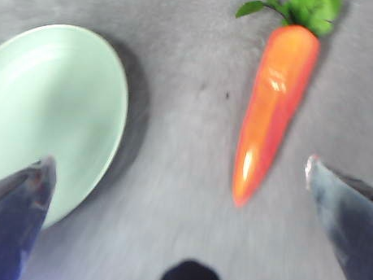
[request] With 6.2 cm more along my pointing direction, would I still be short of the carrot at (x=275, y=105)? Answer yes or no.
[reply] Yes
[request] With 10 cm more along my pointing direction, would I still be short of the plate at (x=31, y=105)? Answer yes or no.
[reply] Yes
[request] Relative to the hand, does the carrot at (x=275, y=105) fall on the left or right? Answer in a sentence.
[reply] To line up with the carrot at (x=275, y=105), the gripper must shift right.
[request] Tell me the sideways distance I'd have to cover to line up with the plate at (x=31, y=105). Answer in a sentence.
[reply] Compared with the fingertips, the plate at (x=31, y=105) sits off to the side by 6.1 in left.
